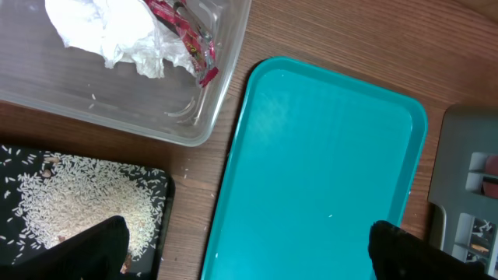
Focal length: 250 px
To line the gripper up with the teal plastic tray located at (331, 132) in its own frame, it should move 123 millimeters to the right and 85 millimeters down.
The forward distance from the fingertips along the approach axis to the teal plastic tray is 278 millimeters.
